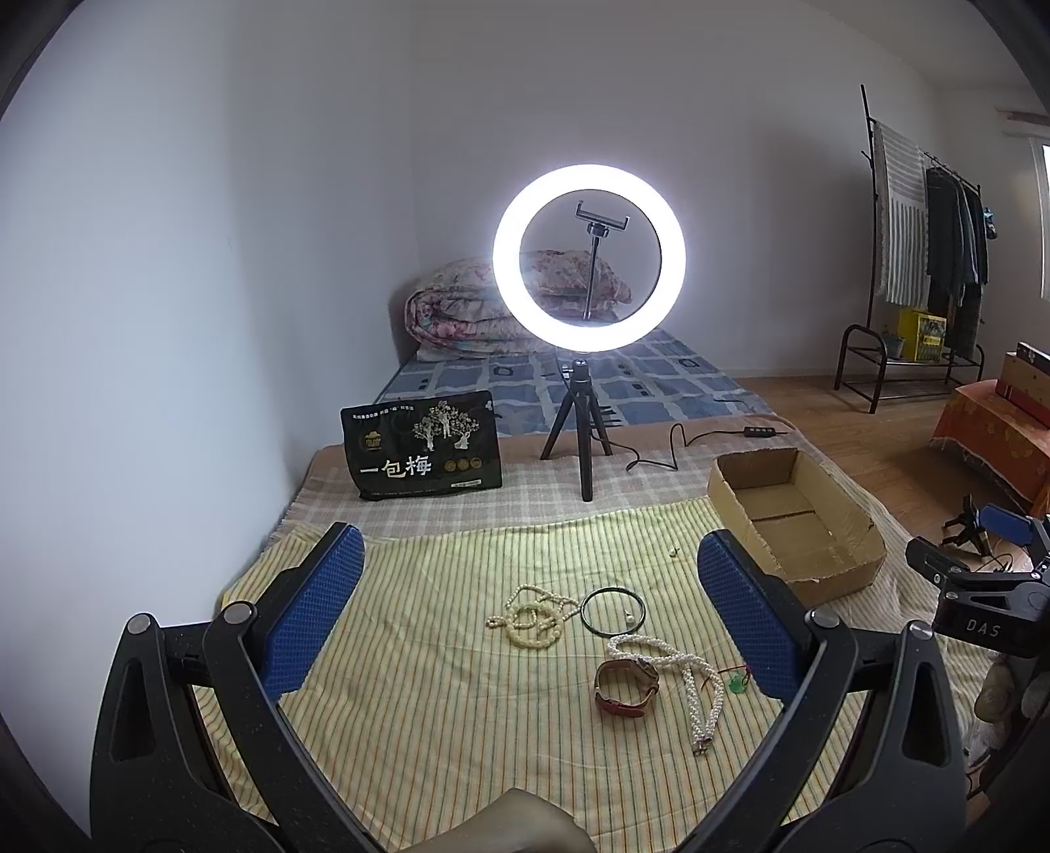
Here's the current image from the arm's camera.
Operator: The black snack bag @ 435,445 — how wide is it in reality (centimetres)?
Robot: 14.8 centimetres
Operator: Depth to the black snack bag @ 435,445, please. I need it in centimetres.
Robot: 59.5 centimetres
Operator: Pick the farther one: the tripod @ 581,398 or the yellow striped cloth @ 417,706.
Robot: the tripod
